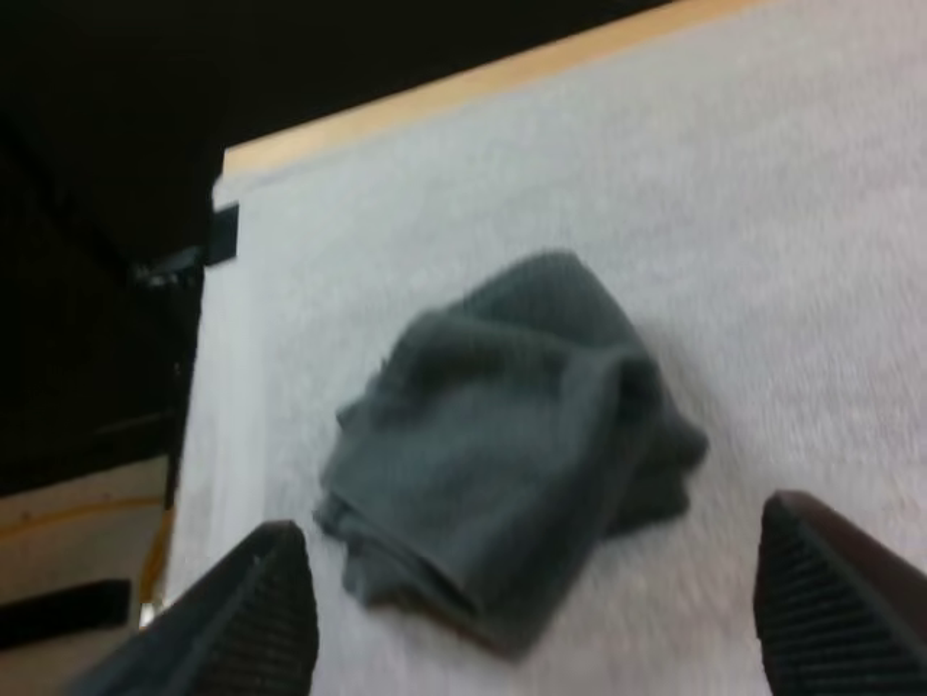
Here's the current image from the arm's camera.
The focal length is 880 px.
In reality, the towel at (507, 437) is 18.7 cm wide.
The distance between the lens and the towel at (507, 437) is 39.7 cm.
